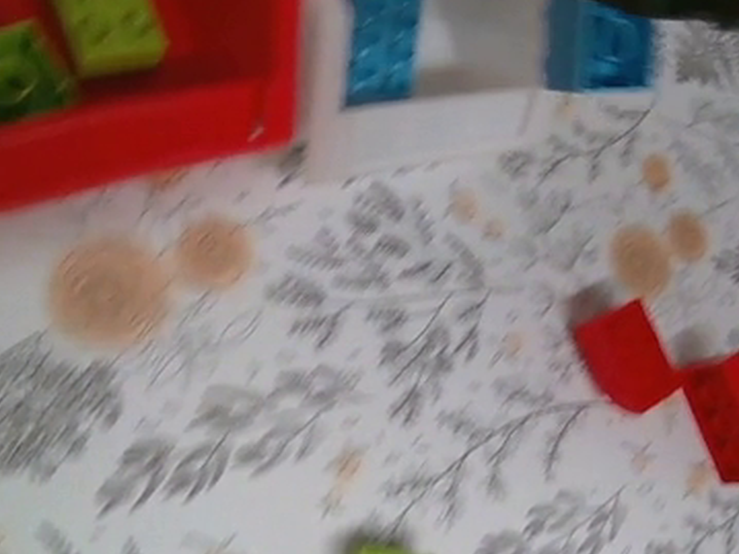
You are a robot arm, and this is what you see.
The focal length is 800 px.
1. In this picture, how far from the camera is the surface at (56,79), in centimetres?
28.1 centimetres.
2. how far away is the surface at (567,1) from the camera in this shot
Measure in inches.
9.1 inches.
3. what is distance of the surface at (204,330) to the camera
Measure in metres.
0.307 metres.
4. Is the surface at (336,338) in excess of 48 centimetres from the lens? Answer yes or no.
No.
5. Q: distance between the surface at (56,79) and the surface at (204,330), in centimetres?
10.1 centimetres.
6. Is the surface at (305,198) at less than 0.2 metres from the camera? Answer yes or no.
No.
